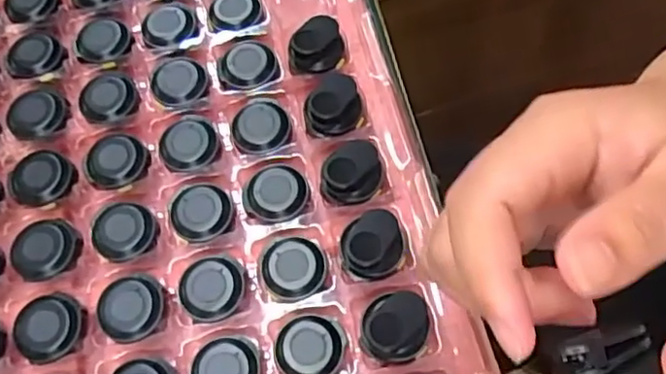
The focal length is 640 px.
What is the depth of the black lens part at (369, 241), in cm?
28.0
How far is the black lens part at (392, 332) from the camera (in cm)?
26.5
